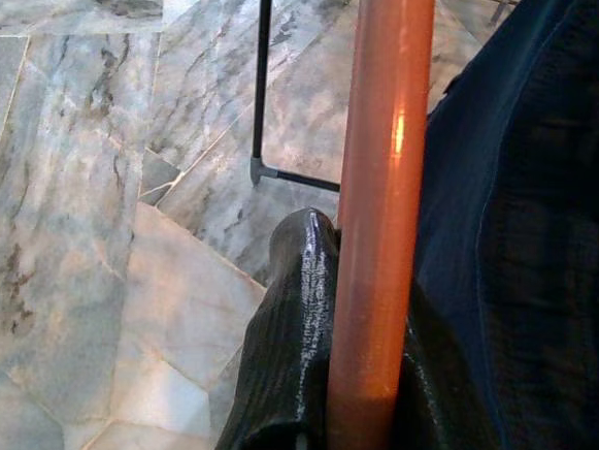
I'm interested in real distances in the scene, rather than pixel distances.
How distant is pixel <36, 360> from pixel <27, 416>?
Approx. 0.088 m
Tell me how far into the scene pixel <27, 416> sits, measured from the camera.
Approx. 0.697 m
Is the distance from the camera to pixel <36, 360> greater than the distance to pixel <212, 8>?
No
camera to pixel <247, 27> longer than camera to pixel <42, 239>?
Yes
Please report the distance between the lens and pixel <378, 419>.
Approx. 0.055 m
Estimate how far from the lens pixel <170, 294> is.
Approx. 0.772 m
